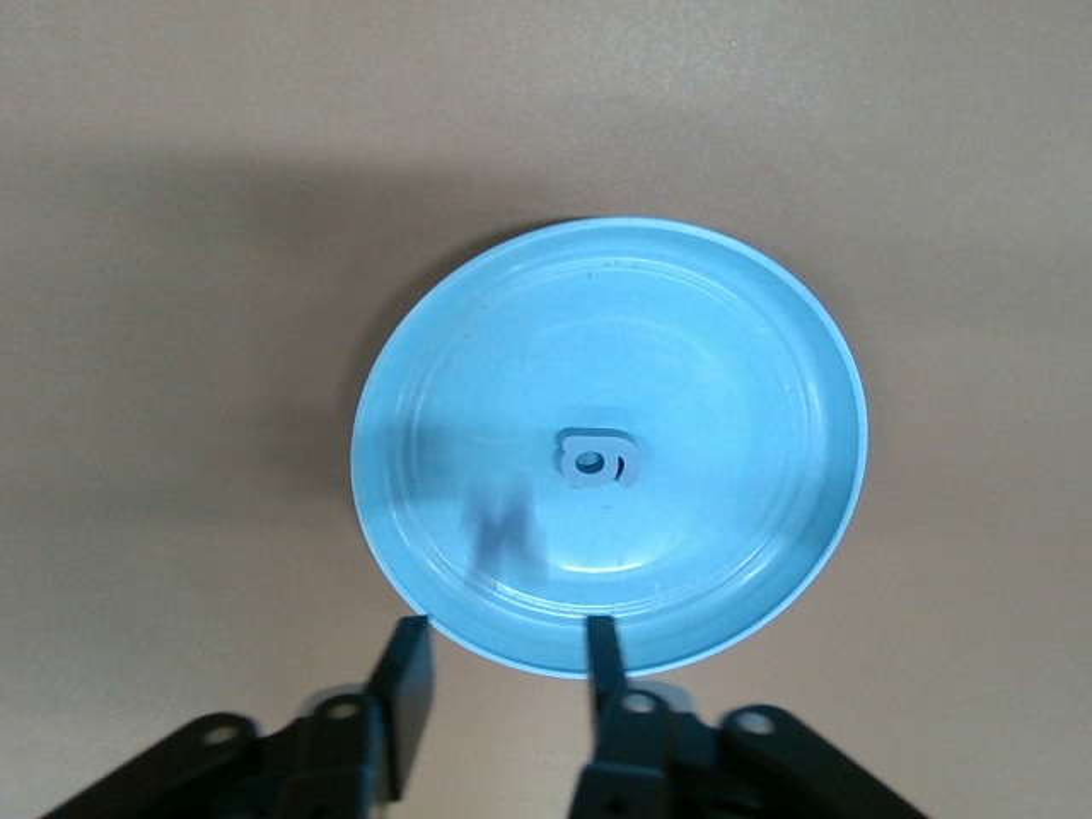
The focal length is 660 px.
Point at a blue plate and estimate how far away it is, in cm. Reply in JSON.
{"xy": [611, 422], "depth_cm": 26.9}
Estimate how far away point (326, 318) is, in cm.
25.0
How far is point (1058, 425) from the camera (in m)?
0.281
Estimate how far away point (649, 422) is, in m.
0.270
